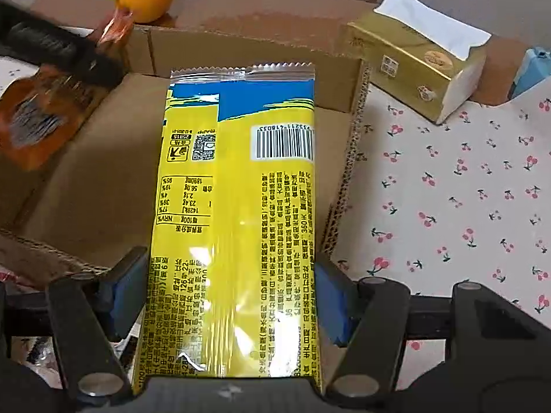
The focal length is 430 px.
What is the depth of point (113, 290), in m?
0.098
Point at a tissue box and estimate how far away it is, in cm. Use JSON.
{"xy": [416, 64], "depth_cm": 38.2}
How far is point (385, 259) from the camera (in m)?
0.309
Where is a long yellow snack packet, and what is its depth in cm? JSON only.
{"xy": [239, 225], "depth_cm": 14.0}
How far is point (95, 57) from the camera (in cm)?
20.4
